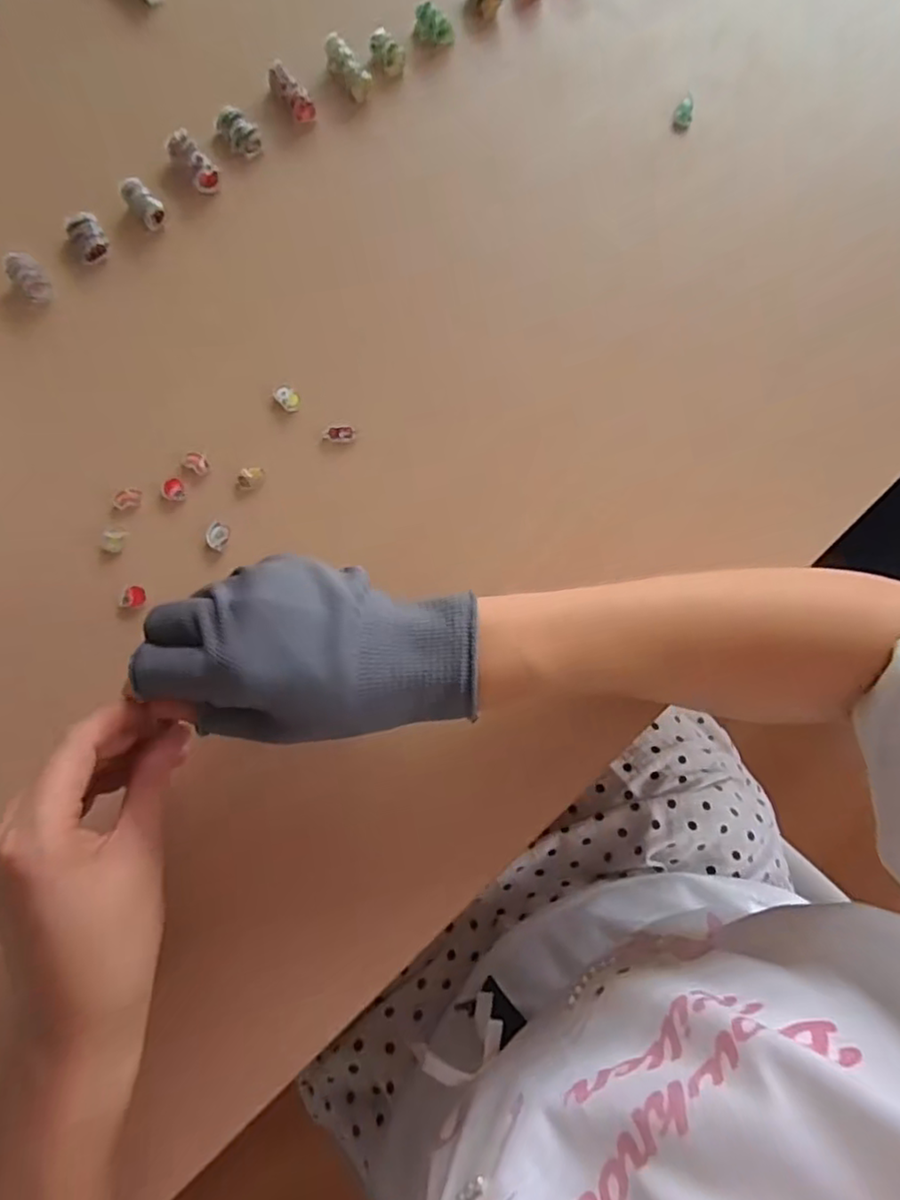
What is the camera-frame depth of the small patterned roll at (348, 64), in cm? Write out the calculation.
Edge pixels: (324, 43), (368, 96)
Real size across the view ~ 4.3 cm
Apparent size = sqrt((368 - 324)**2 + (96 - 43)**2) = 69 px
Focal length ~ 630 px
Depth = focal length * real size / apparent size = 630 * 4.3 / 69 = 39.3 cm
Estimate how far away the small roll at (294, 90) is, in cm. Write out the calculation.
Edge pixels: (268, 68), (314, 122)
Real size across the view ~ 4.4 cm
Apparent size = sqrt((314 - 268)**2 + (122 - 68)**2) = 71 px
Depth = focal length * real size / apparent size = 630 * 4.4 / 71 = 39.0 cm
